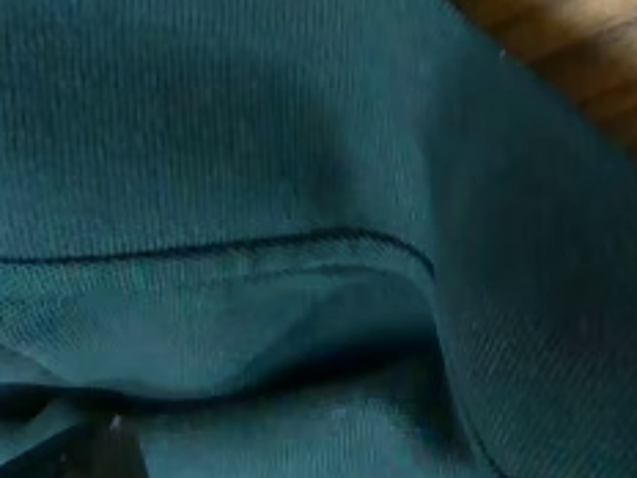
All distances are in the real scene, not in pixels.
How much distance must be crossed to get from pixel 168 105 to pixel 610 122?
0.243 feet

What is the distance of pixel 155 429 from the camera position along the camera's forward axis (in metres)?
0.204

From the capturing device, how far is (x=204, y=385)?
0.189 m

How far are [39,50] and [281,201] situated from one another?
0.045 meters

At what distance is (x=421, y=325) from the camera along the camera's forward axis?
178 millimetres

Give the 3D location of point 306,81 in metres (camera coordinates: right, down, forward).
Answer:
(-0.002, -0.027, 0.152)

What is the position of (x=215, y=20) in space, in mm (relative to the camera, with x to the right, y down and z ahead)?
(-16, -35, 148)

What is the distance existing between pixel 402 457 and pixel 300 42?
0.270ft

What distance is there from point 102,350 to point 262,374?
3.1cm

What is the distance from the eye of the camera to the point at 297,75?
15.1 cm

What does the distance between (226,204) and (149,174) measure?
0.044 feet

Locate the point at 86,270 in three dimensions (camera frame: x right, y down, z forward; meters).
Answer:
(-0.038, 0.005, 0.165)

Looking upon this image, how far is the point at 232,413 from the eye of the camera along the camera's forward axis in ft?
0.639

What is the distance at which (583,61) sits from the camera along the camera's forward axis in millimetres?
142

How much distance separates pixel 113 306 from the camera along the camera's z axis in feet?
0.560

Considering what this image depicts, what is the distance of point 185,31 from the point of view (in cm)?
14.8

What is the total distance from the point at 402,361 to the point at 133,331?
0.164 ft

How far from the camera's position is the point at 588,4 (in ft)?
0.447
